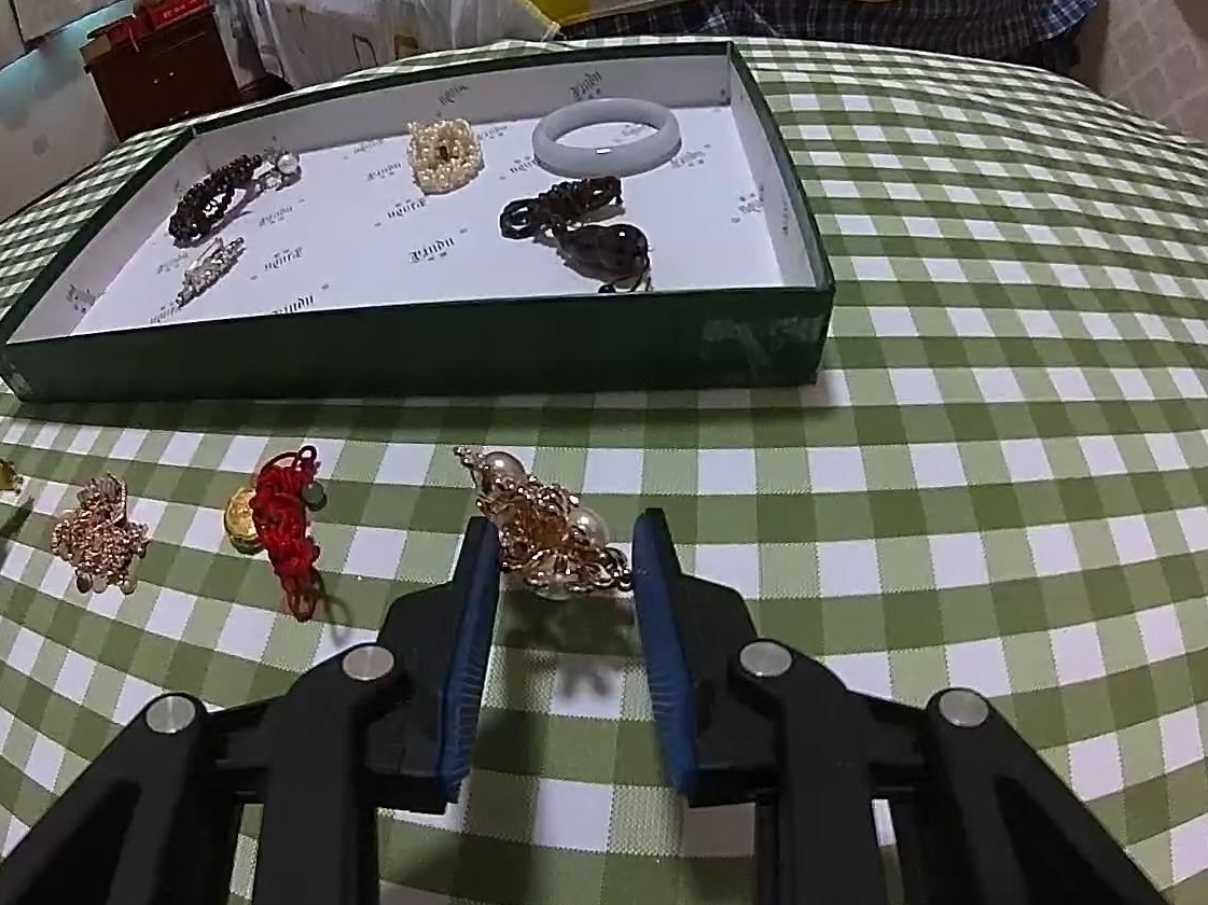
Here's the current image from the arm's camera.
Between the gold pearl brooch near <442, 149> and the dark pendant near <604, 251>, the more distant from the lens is the gold pearl brooch.
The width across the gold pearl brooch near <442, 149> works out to 34 millimetres.
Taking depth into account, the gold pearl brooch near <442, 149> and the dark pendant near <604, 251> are 128 millimetres apart.
